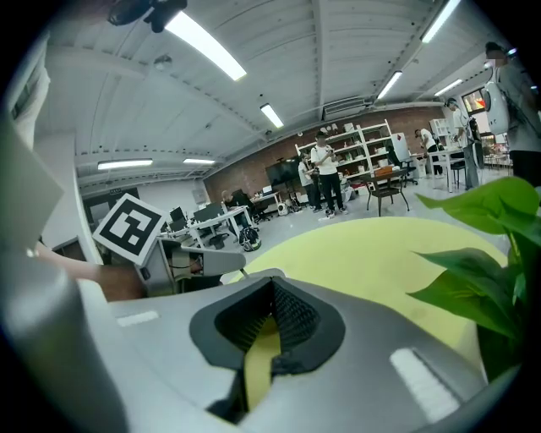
Quick one: the point at x=363, y=271 nearer the lens than the point at x=201, y=145?

Yes.

Quick one: the point at x=191, y=144 nearer the lens than the point at x=166, y=128?

No.

Quick one: the point at x=288, y=219 nearer the lens than the point at x=193, y=287?

No.

How far from the point at x=288, y=219 is the point at x=347, y=195? (Unit: feet) Digits only.

5

The point at x=347, y=195 — depth? (Unit: feet) Digits only.

10

